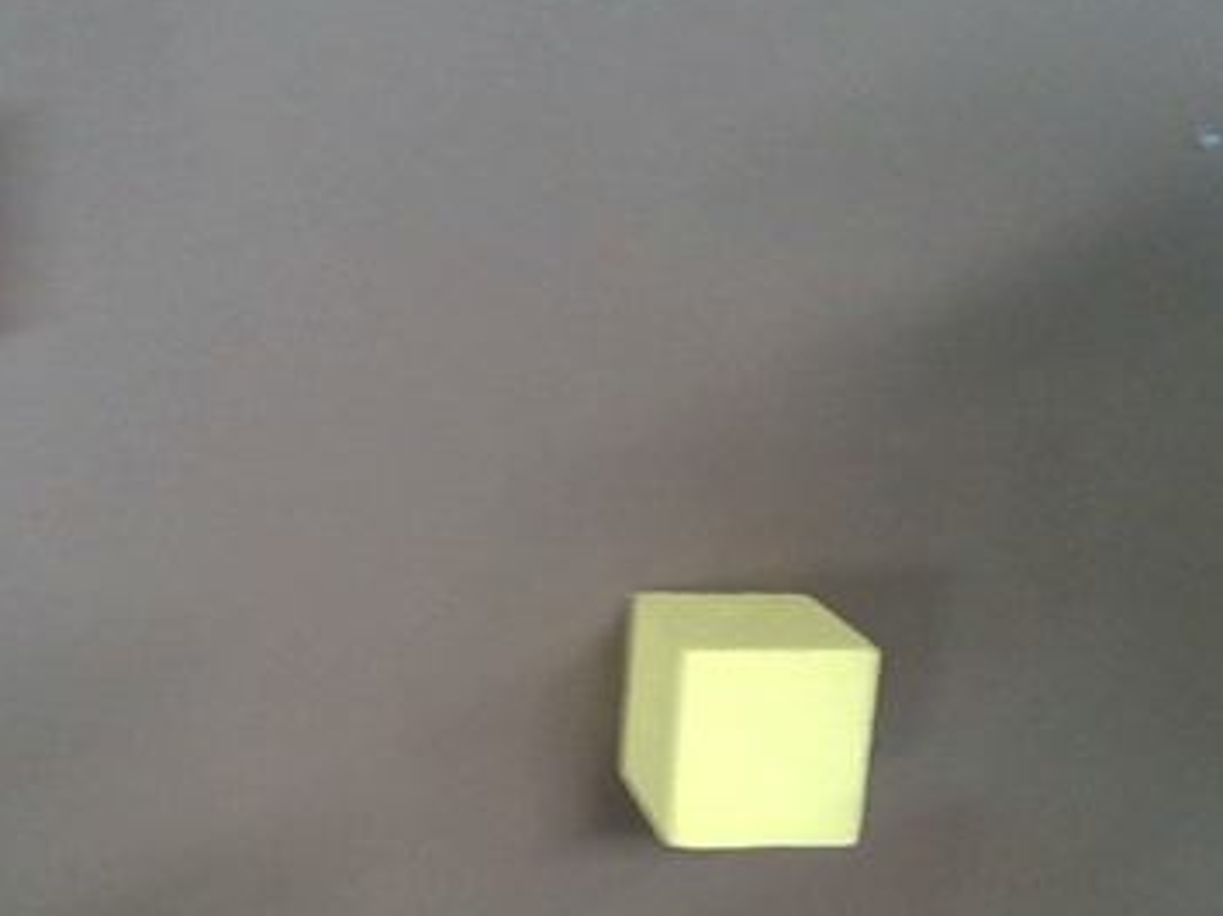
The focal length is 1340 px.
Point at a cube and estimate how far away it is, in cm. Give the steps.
Location: (751, 689)
Edge pixels: (747, 845), (753, 597)
Apparent size = √((753 - 747)² + (845 - 597)²) = 248 px
Actual size ≈ 7.9 cm
Distance = focal length · actual size / apparent size = 1340 · 7.9 / 248 = 42.7 cm
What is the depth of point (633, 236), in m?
0.41
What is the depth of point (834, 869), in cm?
47.5
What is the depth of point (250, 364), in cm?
39.9
